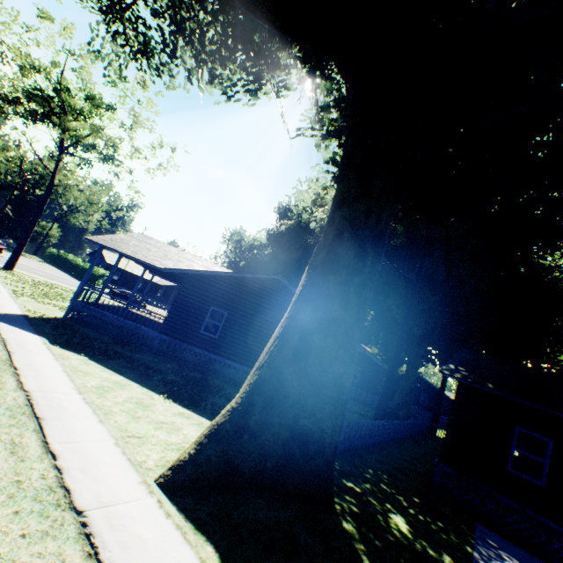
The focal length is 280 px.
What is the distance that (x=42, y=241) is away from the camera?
64.2m

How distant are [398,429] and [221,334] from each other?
1268cm

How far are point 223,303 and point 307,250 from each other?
16.4 meters

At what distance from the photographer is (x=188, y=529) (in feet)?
14.3

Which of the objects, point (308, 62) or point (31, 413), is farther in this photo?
point (308, 62)

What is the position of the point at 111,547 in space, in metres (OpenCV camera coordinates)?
(-2.17, 3.39, 3.59)

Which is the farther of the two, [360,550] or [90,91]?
[90,91]

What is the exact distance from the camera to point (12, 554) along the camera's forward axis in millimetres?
3066

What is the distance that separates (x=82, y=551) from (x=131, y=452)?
240cm

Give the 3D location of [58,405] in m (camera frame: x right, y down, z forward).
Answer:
(-5.06, 2.80, 6.38)

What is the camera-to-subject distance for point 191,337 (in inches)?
633

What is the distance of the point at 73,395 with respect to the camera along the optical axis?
710 centimetres

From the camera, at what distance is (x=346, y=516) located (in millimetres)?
6727

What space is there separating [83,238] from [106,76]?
7312 centimetres

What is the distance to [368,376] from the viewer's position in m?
32.5

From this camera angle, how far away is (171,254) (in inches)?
755

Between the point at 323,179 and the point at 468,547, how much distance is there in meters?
17.4

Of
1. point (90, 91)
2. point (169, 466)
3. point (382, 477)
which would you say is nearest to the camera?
point (169, 466)

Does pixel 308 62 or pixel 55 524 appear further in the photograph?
pixel 308 62

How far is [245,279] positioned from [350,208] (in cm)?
991

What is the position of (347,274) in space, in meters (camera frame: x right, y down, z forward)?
(1.76, -0.18, 7.58)

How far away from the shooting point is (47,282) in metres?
27.1

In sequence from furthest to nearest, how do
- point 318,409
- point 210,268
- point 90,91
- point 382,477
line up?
1. point 90,91
2. point 210,268
3. point 382,477
4. point 318,409
